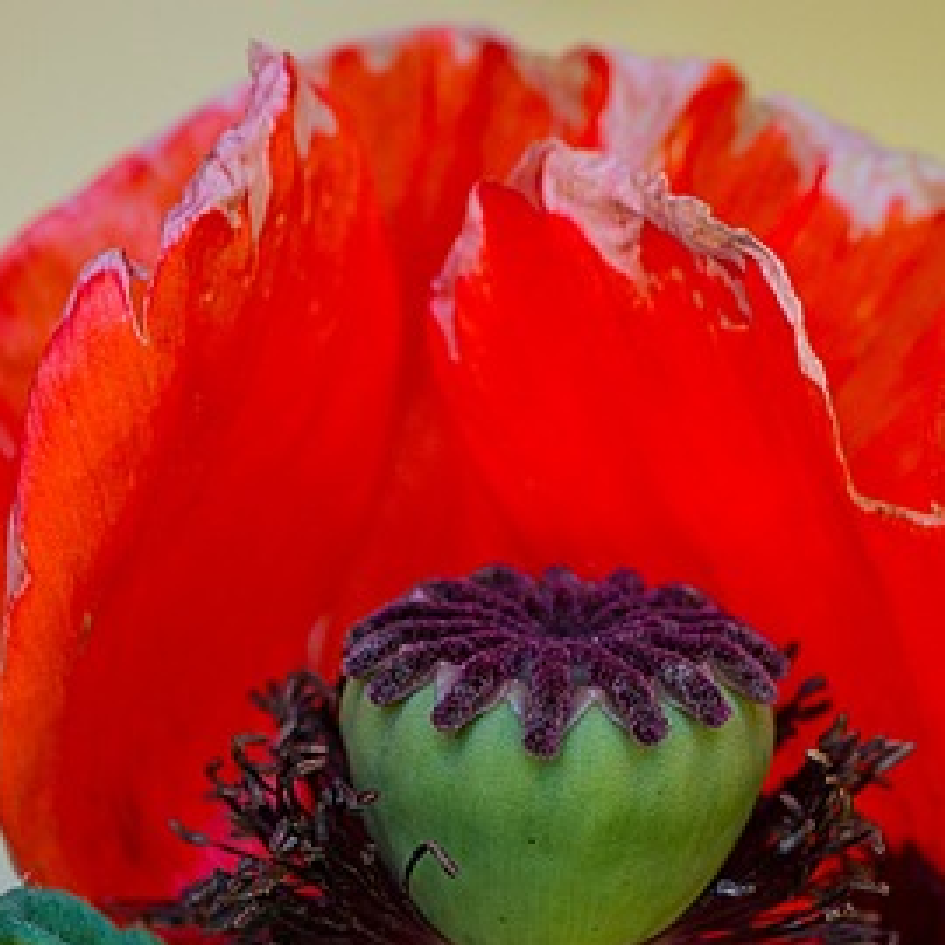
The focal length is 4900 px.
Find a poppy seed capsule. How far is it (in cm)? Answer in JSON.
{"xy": [558, 757], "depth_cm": 26.8}
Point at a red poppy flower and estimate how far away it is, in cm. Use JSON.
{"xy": [663, 442], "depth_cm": 28.9}
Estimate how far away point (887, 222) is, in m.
0.289
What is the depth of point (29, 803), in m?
0.283
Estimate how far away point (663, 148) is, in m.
0.291
